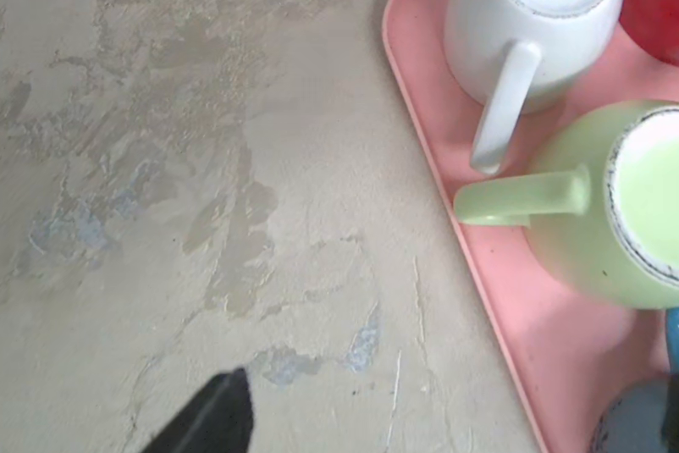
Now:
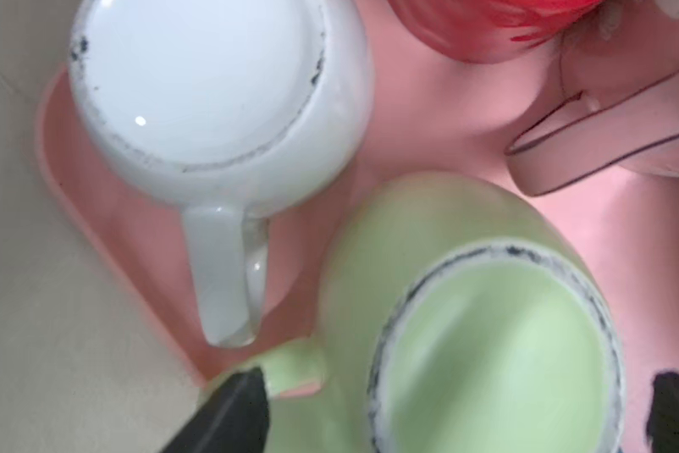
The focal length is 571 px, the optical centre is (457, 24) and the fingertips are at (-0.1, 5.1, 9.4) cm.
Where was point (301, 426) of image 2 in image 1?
[554, 185]
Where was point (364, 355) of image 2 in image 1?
[609, 143]
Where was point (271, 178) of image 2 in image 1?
[562, 43]
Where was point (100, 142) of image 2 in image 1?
out of view
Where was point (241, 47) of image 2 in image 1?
out of view
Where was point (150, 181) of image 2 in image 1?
[511, 16]
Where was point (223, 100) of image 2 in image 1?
out of view
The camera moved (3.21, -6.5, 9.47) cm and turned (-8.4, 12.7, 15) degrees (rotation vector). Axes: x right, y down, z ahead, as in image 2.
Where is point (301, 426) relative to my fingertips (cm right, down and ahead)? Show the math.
In image 1: (554, 185)
Lens distortion: small
Corrected for the turn = (554, 185) rotated by (8.4, -12.7, -15) degrees = (453, 83)
Parallax in y = 83 - 426 = -343 px
Pixels from centre = 83 - 24 = 59 px
Depth = (focal length × move down - pixels from centre × move ahead) / parallax = (571 × (-6.5) - 59 × 9.47) / (-343) = (-3711.5 - 558.73) / (-343) = -4270.23 / (-343) = 12.4 cm
Right of the camera ≈ -3.4 cm
Down from the camera ≈ 8.2 cm
From the fingertips = (right, down, depth) - fingertips = (-3.4, 8.2, 12.4) - (-0.1, 5.1, 9.4) = (-3.3, 3.1, 3.0) cm
Between the fingers? no
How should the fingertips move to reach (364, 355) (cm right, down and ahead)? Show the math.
In image 1: (609, 143)
Lens distortion: small
Corrected for the turn = (609, 143) rotated by (8.4, -12.7, -15) degrees = (492, 31)
Parallax in y = 31 - 355 = -324 px
Pixels from centre = 31 - 24 = 7 px
Depth = (focal length × move down - pixels from centre × move ahead) / parallax = (571 × (-6.5) - 7 × 9.47) / (-324) = (-3711.5 - 66.29) / (-324) = -3777.79 / (-324) = 11.7 cm
Right of the camera ≈ -1.9 cm
Down from the camera ≈ 6.4 cm
From the fingertips = (right, down, depth) - fingertips = (-1.9, 6.4, 11.7) - (-0.1, 5.1, 9.4) = (-1.8, 1.3, 2.3) cm
Between the fingers? no
